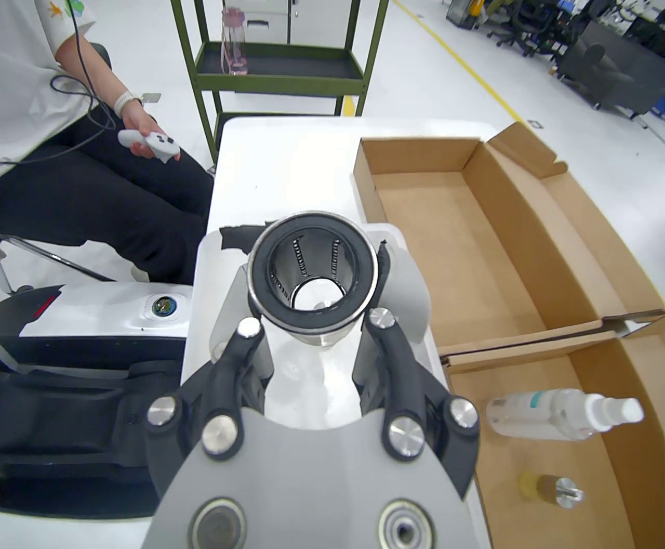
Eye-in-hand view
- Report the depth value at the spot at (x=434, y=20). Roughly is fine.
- 314 cm
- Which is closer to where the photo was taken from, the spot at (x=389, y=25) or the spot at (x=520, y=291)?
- The spot at (x=520, y=291)
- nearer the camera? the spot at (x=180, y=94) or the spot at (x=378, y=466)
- The spot at (x=378, y=466)
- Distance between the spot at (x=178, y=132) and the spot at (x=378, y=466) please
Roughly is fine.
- 176 cm
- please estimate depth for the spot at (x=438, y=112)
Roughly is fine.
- 176 cm
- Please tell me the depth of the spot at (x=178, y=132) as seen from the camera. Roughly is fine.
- 138 cm
